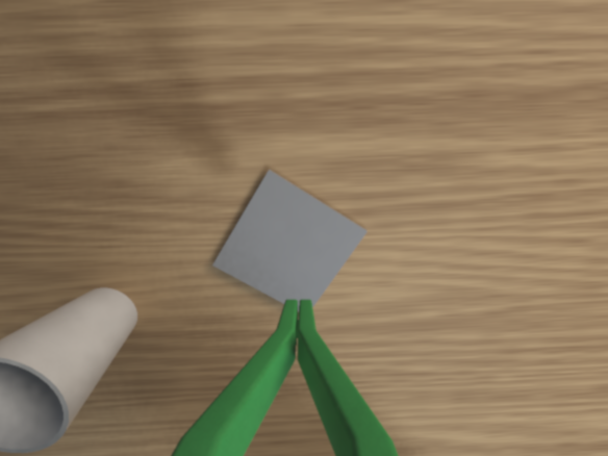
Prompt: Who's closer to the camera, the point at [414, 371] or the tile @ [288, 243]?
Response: The tile @ [288, 243]

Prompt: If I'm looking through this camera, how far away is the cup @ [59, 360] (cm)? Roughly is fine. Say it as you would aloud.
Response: Eighteen centimetres

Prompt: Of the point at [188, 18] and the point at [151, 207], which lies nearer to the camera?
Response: The point at [188, 18]

